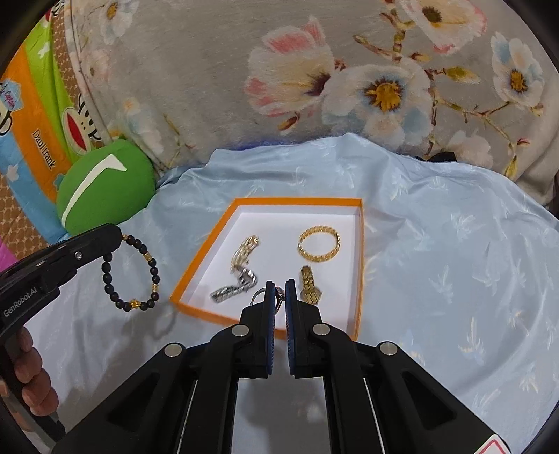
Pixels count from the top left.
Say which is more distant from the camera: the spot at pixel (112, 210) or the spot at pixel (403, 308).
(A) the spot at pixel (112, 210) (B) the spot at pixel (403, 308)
(A)
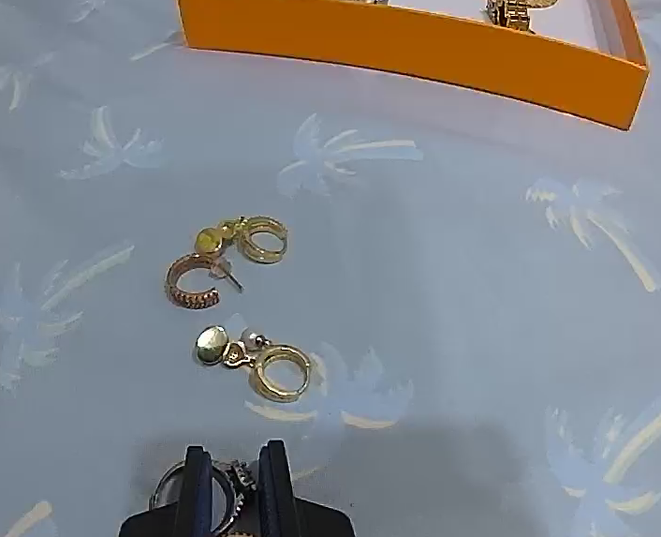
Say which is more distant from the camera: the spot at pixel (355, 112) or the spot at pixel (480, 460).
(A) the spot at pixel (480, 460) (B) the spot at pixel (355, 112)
(B)
